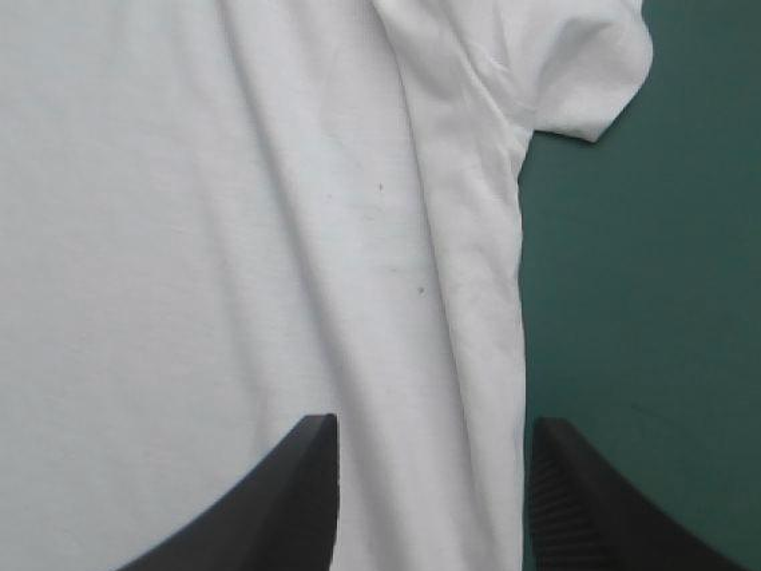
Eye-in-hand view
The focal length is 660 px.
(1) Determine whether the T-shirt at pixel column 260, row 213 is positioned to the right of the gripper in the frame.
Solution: No.
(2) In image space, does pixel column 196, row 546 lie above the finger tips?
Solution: No.
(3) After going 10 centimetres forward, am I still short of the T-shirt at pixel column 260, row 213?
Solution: Yes.
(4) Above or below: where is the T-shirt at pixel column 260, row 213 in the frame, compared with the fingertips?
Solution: Above.
